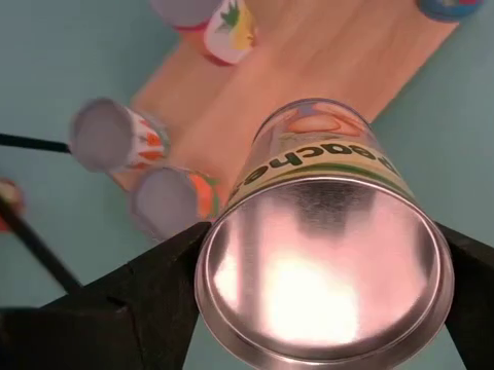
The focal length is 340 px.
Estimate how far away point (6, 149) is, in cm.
43.1
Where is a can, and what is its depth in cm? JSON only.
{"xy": [119, 138], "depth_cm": 29.8}
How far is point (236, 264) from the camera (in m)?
0.091
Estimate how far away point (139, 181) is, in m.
0.290
